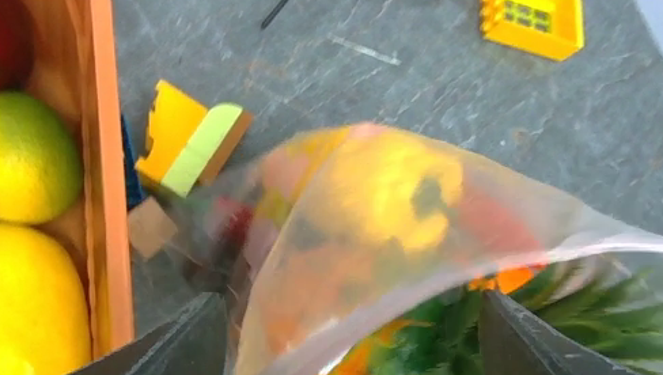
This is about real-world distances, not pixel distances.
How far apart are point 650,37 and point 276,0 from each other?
1.467 ft

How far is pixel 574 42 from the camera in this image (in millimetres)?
579

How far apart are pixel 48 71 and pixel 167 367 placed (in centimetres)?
31.6

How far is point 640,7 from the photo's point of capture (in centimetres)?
68.8

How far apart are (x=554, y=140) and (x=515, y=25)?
0.118 metres

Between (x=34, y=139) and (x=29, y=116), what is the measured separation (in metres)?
0.014

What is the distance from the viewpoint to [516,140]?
55.8 cm

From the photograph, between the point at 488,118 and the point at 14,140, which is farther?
the point at 488,118

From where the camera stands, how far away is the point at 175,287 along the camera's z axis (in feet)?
1.343

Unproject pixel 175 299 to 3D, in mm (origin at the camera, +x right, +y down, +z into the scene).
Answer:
(-108, 78, 408)

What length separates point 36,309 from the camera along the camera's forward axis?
310 mm

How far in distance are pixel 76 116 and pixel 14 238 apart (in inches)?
3.12

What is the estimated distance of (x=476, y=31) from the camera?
576 millimetres

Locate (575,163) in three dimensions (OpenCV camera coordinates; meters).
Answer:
(0.243, -0.023, 0.577)

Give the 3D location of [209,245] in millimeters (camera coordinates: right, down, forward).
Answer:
(-86, 41, 419)

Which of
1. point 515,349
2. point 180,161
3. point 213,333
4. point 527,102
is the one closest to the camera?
point 515,349

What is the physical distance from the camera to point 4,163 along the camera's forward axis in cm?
31.3

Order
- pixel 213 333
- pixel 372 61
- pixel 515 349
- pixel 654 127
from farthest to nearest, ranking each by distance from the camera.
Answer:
pixel 654 127 → pixel 372 61 → pixel 213 333 → pixel 515 349

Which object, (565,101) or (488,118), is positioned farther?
(565,101)

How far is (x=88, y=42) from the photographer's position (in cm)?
27.9

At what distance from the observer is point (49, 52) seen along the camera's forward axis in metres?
0.360

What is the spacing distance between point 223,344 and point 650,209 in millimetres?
580

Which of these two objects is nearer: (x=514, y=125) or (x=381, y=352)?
(x=381, y=352)
